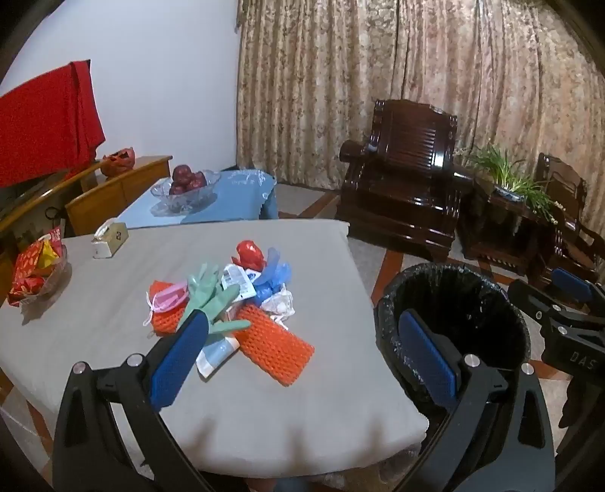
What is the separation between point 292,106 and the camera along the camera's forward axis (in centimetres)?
204.7

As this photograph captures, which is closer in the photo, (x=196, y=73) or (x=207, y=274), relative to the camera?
(x=207, y=274)

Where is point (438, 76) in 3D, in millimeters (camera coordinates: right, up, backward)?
(1142, 1471, -1326)

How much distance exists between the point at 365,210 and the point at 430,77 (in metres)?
1.403

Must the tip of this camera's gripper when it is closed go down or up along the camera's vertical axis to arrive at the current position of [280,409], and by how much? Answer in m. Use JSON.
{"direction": "down", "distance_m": 0.177}

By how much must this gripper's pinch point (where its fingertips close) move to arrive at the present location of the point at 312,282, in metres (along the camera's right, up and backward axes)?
(0.018, -0.033, -0.338)

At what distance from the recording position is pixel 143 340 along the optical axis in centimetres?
31.3

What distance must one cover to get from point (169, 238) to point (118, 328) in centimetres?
32.4

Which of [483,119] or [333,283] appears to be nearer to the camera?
[333,283]

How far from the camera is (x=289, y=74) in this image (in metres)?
1.868

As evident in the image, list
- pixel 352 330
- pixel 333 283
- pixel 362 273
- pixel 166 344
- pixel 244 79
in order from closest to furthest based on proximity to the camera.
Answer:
pixel 166 344 → pixel 352 330 → pixel 333 283 → pixel 362 273 → pixel 244 79

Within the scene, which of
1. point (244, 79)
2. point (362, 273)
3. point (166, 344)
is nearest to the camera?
point (166, 344)

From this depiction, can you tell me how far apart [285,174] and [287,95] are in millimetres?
883

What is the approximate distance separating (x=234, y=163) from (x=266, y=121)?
25.84 inches

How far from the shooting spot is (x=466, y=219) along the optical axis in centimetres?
152.0

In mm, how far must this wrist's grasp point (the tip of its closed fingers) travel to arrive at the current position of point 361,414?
230

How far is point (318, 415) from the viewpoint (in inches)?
9.69

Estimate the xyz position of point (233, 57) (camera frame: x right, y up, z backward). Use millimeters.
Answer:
(-796, 2154, -1880)

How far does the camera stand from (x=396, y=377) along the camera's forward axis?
11.25 inches

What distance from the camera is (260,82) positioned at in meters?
2.014

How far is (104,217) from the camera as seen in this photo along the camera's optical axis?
98.5 centimetres

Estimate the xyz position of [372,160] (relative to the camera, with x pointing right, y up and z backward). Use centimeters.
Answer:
(55.4, 71.6, -174.0)

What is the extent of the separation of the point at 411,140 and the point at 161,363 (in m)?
2.006

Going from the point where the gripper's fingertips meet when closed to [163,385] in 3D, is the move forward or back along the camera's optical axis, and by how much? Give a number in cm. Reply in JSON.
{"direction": "back", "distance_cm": 7.0}

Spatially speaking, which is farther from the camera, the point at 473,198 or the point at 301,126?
the point at 301,126

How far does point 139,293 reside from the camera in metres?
0.405

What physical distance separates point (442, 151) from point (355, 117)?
857 mm
